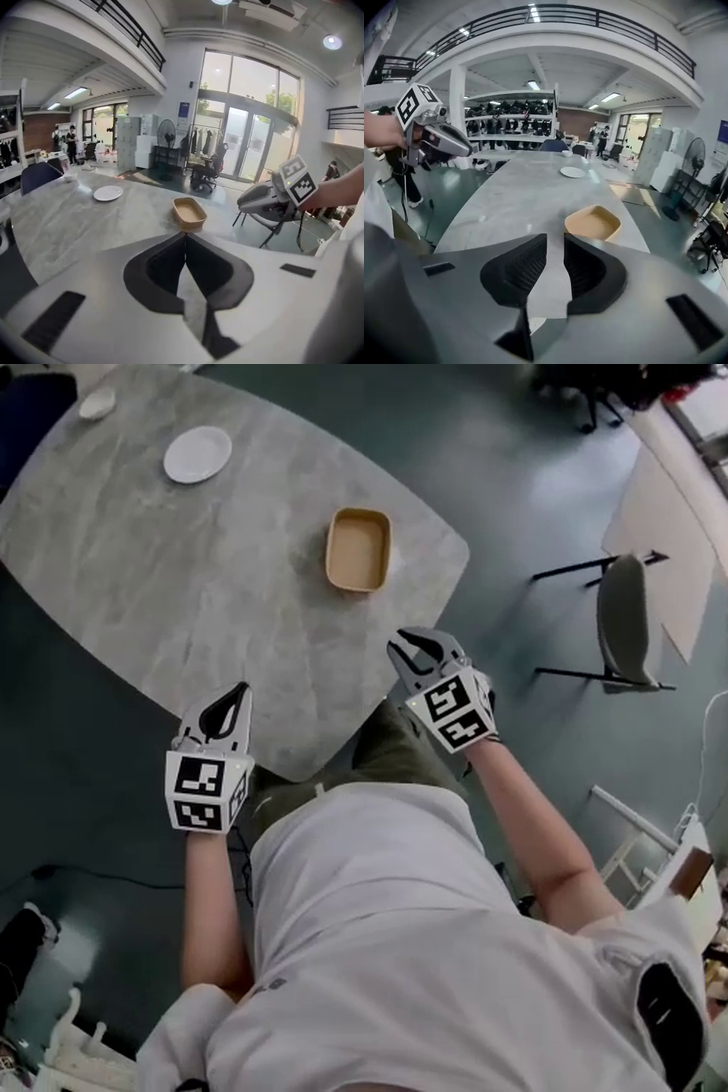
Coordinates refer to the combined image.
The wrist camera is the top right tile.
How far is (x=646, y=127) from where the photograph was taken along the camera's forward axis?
2.810 meters

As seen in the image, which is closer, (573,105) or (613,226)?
(613,226)

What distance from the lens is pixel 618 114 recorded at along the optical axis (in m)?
4.084

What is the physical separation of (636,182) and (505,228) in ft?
11.738

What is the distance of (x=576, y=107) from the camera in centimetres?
466.2

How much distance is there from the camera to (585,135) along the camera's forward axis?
519.7 cm

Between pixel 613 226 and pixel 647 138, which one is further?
pixel 647 138

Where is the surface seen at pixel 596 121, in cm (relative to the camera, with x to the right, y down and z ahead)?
(258.6, -322.2, 480.6)

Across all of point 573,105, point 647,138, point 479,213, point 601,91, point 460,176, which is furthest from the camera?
point 573,105

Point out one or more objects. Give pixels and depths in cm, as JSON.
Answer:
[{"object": "container", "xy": [592, 224], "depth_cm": 31.9}]

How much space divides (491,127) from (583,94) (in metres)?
3.952

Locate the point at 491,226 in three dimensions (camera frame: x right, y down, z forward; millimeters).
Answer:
(-175, 140, 311)

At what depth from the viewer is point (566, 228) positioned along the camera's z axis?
10.52 inches

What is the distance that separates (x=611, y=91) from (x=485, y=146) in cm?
429.6

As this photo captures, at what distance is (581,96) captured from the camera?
3.799m

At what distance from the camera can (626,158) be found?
3.644 m

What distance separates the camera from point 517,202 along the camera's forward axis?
415 mm

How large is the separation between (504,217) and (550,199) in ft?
0.631
